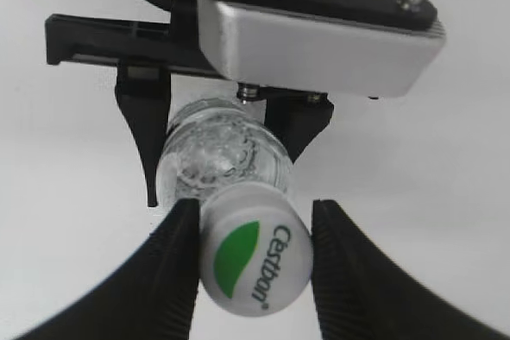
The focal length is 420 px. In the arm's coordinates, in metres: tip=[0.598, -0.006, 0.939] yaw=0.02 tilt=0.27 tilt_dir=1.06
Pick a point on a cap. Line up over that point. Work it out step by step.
Cap: at (253, 253)
Spot straight below the gripper: (257, 232)
Offset right in the picture: about -0.004 m
Offset up in the picture: about 0.002 m
Picture right, in the arm's axes = (cos(yaw), sin(yaw)) = (cos(0.02), sin(0.02)) = (1.000, 0.020)
Picture up, in the arm's axes = (-sin(yaw), cos(yaw)) = (-0.020, 1.000)
Move = offset right * picture right + offset up * picture up = -0.004 * (1.000, 0.020) + 0.002 * (-0.020, 1.000) = (-0.004, 0.002) m
Goal = tip + move = (0.598, -0.006) + (-0.004, 0.002) = (0.594, -0.004) m
Distance to move = sqrt((-0.004)^2 + 0.002^2) = 0.004 m
Lined up to begin with (within 0.02 m)? 0.004 < 0.02, so yes
